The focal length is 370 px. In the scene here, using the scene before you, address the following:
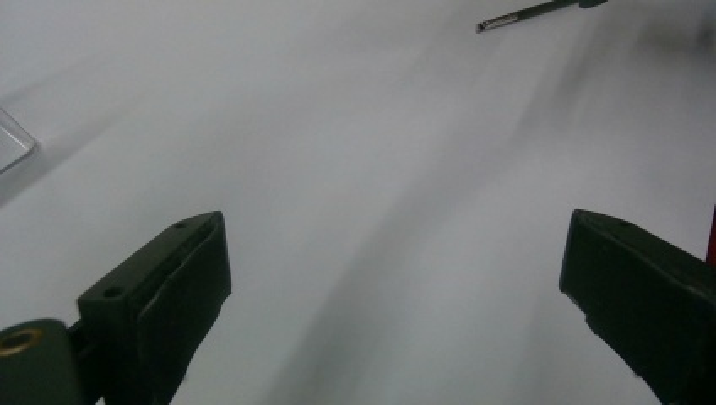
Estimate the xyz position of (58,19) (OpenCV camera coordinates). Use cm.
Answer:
(-20.9, -12.8, 25.4)

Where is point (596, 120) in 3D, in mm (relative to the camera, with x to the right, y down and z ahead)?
(150, -52, 229)

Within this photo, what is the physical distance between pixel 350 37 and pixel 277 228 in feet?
0.515

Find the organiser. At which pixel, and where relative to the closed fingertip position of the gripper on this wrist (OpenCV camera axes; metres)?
(14, 144), offset (-0.185, -0.037, 0.072)

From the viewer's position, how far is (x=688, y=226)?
0.190 metres

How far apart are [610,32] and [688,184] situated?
141 millimetres

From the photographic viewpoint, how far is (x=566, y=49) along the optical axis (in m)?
0.265

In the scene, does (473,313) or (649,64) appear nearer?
(473,313)

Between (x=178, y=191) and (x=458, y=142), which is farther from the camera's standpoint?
(x=458, y=142)

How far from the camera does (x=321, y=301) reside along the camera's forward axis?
0.160m

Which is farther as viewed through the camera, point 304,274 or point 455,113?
point 455,113

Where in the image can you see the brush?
(529,16)

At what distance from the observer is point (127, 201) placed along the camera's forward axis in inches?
7.13

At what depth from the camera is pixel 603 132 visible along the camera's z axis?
0.734ft

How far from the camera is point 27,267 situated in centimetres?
16.1

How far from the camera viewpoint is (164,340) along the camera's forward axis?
0.219 feet

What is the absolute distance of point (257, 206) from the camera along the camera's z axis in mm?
183

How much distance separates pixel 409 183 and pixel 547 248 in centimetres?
7.6

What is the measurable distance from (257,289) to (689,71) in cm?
32.3
